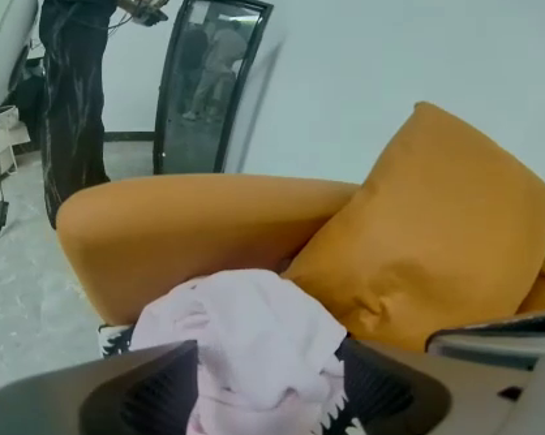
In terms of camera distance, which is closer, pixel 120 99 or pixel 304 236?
pixel 304 236

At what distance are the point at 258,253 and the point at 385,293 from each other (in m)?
0.179

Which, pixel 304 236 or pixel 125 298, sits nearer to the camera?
pixel 125 298

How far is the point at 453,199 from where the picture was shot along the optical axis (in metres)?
0.230

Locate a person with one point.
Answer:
(76, 44)

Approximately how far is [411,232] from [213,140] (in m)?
0.977

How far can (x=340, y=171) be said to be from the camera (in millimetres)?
656

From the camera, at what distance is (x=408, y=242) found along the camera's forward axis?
22.2 cm

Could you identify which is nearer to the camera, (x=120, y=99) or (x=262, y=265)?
(x=262, y=265)

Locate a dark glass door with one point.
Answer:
[206,84]

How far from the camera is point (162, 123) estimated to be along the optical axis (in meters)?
0.898

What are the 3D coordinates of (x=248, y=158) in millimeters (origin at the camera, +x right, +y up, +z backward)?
(-134, 334, -1094)

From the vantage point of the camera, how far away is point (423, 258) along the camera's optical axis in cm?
20.9

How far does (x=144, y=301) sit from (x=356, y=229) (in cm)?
29.2

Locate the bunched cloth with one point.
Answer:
(253, 357)

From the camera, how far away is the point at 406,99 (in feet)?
1.518

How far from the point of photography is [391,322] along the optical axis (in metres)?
0.205

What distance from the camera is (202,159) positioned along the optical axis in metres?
1.020

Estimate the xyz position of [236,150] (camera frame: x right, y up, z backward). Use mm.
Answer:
(-218, 414, -1187)

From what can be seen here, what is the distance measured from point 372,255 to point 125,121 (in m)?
2.144

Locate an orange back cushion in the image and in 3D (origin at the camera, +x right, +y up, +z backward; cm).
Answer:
(434,240), at (21.4, -2.4, -21.3)
